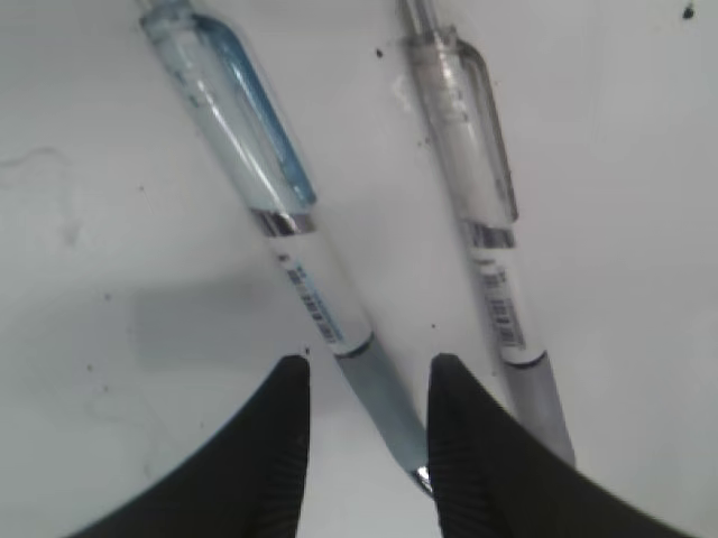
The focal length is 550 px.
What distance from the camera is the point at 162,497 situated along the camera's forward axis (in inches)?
2.74

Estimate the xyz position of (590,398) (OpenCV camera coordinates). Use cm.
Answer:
(6.6, 4.2, 15.9)

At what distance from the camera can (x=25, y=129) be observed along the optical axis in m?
0.114

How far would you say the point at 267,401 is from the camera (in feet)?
0.316

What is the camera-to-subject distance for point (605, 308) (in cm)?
15.1

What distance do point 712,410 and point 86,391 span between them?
17.7 centimetres

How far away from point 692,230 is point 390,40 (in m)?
0.096

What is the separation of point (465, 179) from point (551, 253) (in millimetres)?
35

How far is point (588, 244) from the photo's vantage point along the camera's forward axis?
145 mm

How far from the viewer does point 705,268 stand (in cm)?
15.3

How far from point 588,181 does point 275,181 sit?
0.078m

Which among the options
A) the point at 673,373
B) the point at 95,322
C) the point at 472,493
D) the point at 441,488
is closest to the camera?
the point at 472,493

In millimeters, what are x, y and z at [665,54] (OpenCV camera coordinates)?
(73, -47, 133)

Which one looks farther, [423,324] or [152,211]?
[423,324]

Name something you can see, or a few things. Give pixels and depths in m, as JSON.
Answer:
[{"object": "grey clip", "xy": [482, 225], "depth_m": 0.130}, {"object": "blue clip", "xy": [267, 114], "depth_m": 0.119}]

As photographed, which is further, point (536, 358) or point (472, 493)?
point (536, 358)

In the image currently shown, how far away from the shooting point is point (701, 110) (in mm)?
139

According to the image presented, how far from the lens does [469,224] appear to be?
0.432 ft
